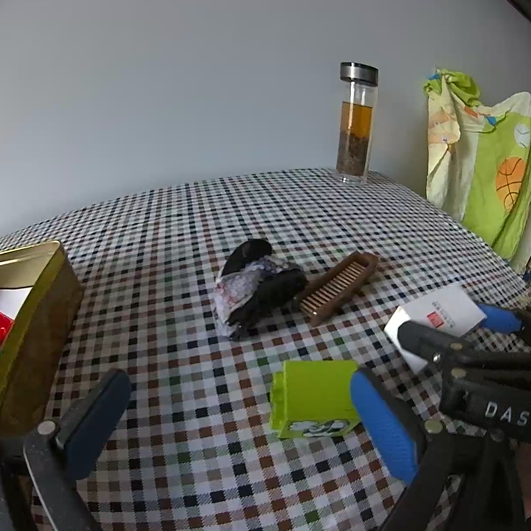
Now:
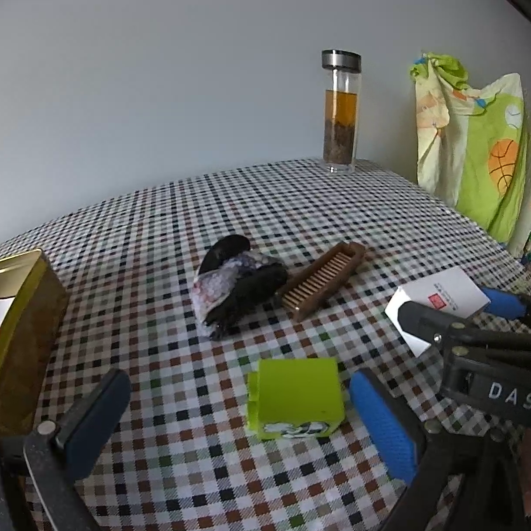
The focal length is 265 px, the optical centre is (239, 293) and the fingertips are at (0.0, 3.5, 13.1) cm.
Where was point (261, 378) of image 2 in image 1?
[287, 377]
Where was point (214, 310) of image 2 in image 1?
[236, 311]
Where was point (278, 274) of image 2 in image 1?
[299, 279]
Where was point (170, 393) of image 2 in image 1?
[189, 390]
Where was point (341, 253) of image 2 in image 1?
[355, 262]
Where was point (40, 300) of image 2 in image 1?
[56, 292]
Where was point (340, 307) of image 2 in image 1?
[354, 314]
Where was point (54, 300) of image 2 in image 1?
[69, 293]
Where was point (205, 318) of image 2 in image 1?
[228, 318]
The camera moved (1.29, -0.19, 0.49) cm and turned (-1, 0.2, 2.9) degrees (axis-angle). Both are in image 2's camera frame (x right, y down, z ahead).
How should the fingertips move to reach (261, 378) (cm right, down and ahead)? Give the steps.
In image 1: (287, 377)
Lens distortion: small
With the camera's turn undone = (287, 377) rotated by (1, -0.2, -2.9) degrees = (290, 369)
Parallax in x = 290 − 261 = 29 px
Pixels from centre = 290 − 239 = 51 px
Depth = (focal length × move right − pixels from centre × move ahead) ÷ parallax = (265 × 1.29 − 51 × 0.49) ÷ 29 = (341.85 − 24.99) ÷ 29 = 316.86 ÷ 29 = 10.9 cm
Right of the camera = (x − centre x) × depth ÷ focal length = (261 − 239) × 10.9 ÷ 265 = 0.9 cm
Down from the camera = (y − centre y) × depth ÷ focal length = (378 − 293) × 10.9 ÷ 265 = 3.5 cm
From the fingertips = (right, down, depth) − fingertips = (0.9, 3.5, 10.9) − (0.0, 3.5, 13.1) = (0.9, 0.0, -2.2) cm
Between the fingers? yes
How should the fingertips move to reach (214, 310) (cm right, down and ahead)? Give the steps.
In image 1: (236, 311)
Lens distortion: small
With the camera's turn undone = (236, 311) rotated by (1, -0.2, -2.9) degrees = (236, 307)
Parallax in x = 236 − 214 = 22 px
Pixels from centre = 236 − 239 = -3 px
Depth = (focal length × move right − pixels from centre × move ahead) ÷ parallax = (265 × 1.29 − (-3) × 0.49) ÷ 22 = (341.85 − (-1.47)) ÷ 22 = 343.32 ÷ 22 = 15.6 cm
Right of the camera = (x − centre x) × depth ÷ focal length = (214 − 239) × 15.6 ÷ 265 = -1.5 cm
Down from the camera = (y − centre y) × depth ÷ focal length = (310 − 293) × 15.6 ÷ 265 = 1.0 cm
From the fingertips = (right, down, depth) − fingertips = (-1.5, 1.0, 15.6) − (0.0, 3.5, 13.1) = (-1.5, -2.5, 2.5) cm
Between the fingers? no
